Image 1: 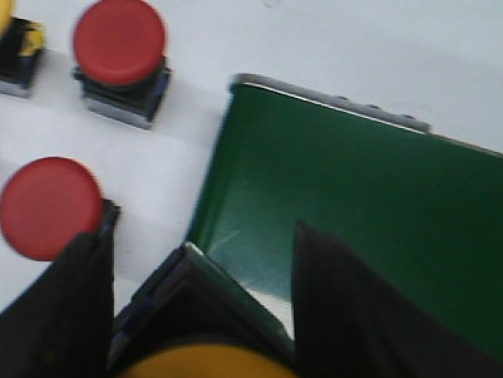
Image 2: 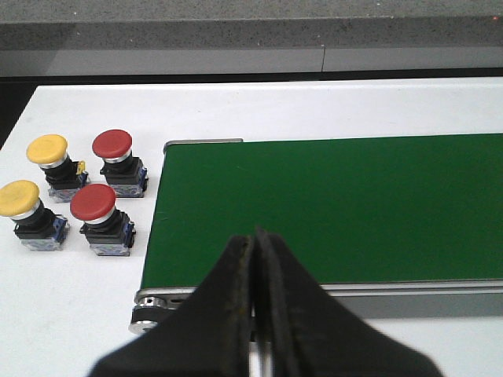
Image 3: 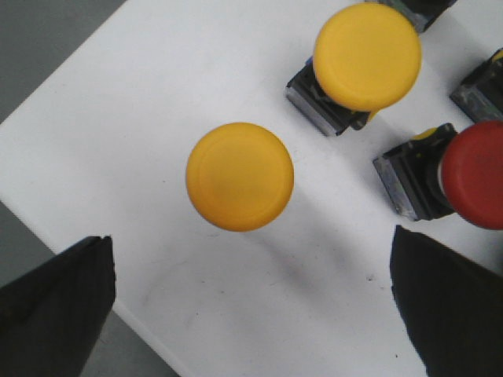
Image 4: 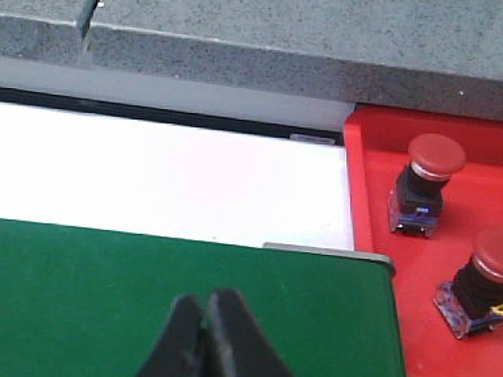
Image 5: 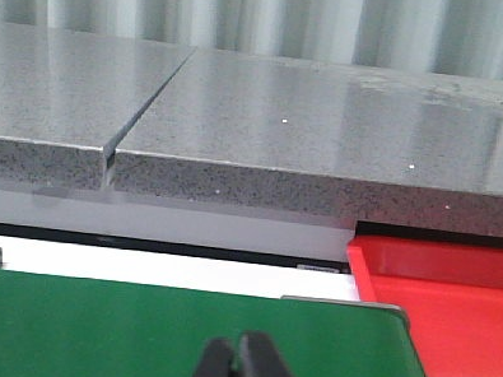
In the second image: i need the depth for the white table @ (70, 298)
35.5 cm
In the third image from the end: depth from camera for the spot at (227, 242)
20.5 cm
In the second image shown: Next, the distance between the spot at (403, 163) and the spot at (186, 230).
20.6 cm
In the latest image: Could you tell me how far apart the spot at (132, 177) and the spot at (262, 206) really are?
11.3 cm
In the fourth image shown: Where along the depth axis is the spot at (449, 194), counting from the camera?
53.4 cm
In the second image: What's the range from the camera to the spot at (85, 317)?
34.3 cm
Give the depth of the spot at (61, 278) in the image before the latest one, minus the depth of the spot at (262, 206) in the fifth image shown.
-18.6 cm
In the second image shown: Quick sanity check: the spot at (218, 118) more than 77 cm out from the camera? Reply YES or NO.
NO
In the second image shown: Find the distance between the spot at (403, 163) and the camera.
35.8 cm
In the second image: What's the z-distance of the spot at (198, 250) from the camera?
30.7 cm
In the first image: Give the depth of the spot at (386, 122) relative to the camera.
24.9 cm
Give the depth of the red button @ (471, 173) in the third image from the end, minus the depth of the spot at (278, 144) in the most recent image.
-45.9 cm
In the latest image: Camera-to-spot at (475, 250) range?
55.3 cm
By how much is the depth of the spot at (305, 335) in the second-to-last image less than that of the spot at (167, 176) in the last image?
18.2 cm
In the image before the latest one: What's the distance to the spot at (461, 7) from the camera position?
56.0 cm
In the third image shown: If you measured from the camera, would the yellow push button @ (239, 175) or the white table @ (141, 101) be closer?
the yellow push button
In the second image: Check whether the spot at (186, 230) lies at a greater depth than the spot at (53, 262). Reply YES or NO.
NO
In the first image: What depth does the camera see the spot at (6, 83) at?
27.9 cm
